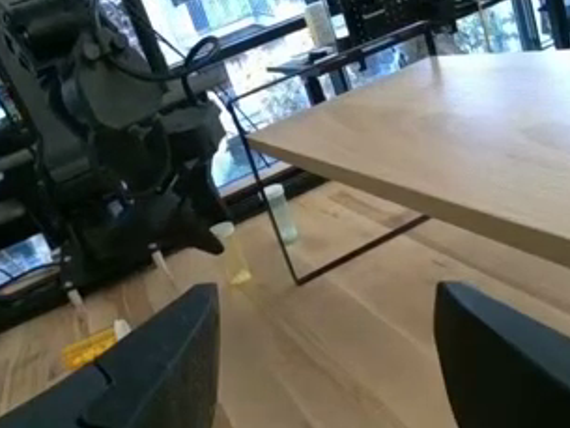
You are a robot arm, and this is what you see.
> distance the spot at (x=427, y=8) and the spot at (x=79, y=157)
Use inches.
It's about 82.8 in.
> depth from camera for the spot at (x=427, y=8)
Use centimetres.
246.7 cm from the camera.
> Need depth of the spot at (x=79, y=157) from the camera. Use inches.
27.3 in or so.
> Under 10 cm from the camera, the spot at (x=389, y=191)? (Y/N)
N
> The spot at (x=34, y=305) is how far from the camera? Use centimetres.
72.0 cm, roughly.
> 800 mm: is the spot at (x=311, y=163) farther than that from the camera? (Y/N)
N
